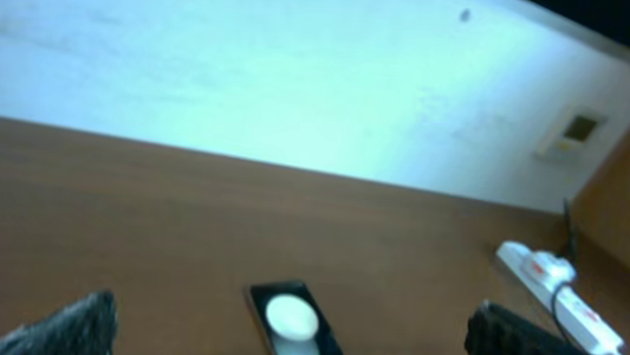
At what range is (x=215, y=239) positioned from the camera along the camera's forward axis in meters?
0.462

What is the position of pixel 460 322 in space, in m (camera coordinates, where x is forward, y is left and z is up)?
(0.494, -0.186, -0.186)

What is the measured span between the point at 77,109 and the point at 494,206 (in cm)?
85.5

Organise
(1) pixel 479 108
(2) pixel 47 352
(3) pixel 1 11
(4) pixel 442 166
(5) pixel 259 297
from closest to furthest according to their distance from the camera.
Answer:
1. (2) pixel 47 352
2. (5) pixel 259 297
3. (3) pixel 1 11
4. (1) pixel 479 108
5. (4) pixel 442 166

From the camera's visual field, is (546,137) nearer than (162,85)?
No

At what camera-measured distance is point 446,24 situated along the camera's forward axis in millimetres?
644

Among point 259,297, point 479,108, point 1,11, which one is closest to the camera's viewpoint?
point 259,297

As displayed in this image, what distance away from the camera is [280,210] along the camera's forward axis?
57.1cm

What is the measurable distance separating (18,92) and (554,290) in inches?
32.86

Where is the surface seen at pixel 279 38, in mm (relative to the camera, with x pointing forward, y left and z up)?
(577, 54, 208)

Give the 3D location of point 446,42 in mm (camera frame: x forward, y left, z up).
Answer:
(661, -222, 229)

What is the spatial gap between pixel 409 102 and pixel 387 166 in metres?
0.133

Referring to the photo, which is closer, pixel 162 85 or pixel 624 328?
pixel 162 85

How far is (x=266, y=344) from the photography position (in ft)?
1.181

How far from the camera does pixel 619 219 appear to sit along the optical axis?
35.72 inches

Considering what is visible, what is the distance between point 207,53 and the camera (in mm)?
557

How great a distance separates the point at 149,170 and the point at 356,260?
0.316 meters

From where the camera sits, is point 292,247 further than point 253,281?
Yes

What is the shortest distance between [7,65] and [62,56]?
2.71 inches

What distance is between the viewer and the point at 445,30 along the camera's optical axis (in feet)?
2.128

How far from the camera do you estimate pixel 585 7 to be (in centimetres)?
76.2

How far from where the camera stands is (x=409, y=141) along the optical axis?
753 millimetres

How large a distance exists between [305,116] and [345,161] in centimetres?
12.9
